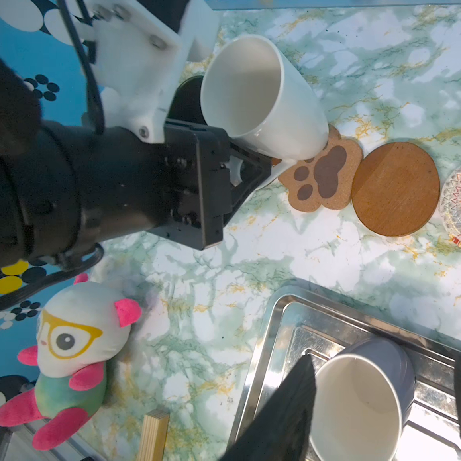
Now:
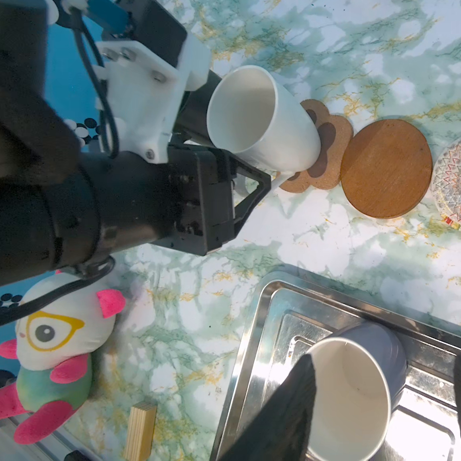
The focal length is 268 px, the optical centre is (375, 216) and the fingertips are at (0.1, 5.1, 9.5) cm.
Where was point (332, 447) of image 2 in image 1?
[342, 458]
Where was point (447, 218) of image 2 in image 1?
[455, 238]
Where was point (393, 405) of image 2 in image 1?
[404, 421]
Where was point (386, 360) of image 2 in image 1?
[396, 375]
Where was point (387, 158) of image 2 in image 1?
[396, 179]
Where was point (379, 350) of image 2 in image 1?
[389, 366]
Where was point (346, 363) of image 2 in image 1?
[356, 378]
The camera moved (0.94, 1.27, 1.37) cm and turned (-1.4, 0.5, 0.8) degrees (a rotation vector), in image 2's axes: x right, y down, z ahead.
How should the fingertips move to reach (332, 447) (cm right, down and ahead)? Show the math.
Match in image 1: (342, 458)
Lens distortion: small, but non-square pixels can throw off triangulation
Estimated depth ≈ 21.3 cm
Right of the camera ≈ -3.5 cm
Down from the camera ≈ 17.2 cm
Offset = (right, down, depth) - fingertips = (-3.5, 17.2, 21.3) - (0.1, 5.1, 9.5) = (-3.6, 12.1, 11.8) cm
Between the fingers? no
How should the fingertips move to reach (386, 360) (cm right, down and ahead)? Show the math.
Match in image 1: (396, 375)
Lens distortion: small
Without the rotation = (396, 375) rotated by (1.4, -0.5, -0.8) degrees = (396, 366)
Shift in x = 396 - 386 = 10 px
Pixels from centre = 396 - 375 = 21 px
Depth = (focal length × move right - pixels from centre × move ahead) / shift = (268 × 0.94 - 21 × 1.37) / 10 = (251.92 - 28.77) / 10 = 223.15 / 10 = 22.3 cm
Right of the camera ≈ 0.9 cm
Down from the camera ≈ 11.2 cm
Offset = (right, down, depth) - fingertips = (0.9, 11.2, 22.3) - (0.1, 5.1, 9.5) = (0.8, 6.1, 12.8) cm
Between the fingers? no
